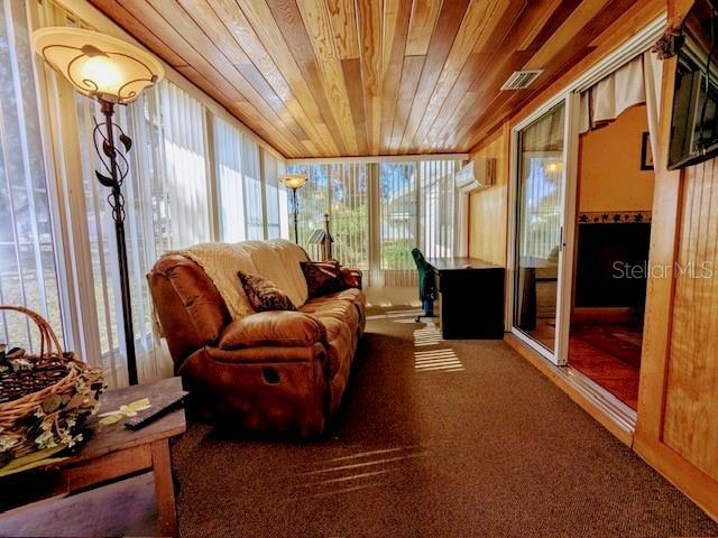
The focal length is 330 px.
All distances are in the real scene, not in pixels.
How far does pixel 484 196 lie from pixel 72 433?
416 centimetres

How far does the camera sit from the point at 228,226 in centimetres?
313

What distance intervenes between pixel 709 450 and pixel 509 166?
2624mm

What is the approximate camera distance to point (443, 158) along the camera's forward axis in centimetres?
463

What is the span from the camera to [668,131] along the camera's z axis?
142 cm

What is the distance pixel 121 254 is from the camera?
1441mm

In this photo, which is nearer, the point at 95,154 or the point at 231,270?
the point at 95,154

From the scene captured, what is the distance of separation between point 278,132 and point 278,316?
8.62ft

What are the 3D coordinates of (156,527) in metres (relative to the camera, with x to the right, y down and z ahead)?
(-0.57, 0.73, 0.92)

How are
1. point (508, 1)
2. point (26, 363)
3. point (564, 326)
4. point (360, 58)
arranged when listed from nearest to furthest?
point (26, 363) → point (508, 1) → point (360, 58) → point (564, 326)

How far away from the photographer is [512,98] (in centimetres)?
275

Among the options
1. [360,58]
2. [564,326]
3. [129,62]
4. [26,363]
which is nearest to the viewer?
[26,363]

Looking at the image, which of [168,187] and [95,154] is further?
[168,187]

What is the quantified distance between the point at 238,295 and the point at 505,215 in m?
2.70

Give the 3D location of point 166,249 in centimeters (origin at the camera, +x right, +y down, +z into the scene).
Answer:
(-128, -13, 219)

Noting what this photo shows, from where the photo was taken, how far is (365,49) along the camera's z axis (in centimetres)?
195

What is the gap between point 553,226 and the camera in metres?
2.54

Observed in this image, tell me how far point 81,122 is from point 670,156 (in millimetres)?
2689

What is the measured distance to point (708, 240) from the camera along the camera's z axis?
1255mm

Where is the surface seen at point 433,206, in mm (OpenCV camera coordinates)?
(1111, -927, 4891)

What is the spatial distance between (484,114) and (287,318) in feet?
9.02

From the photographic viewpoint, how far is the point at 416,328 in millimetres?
3807

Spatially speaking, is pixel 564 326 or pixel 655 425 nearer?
pixel 655 425
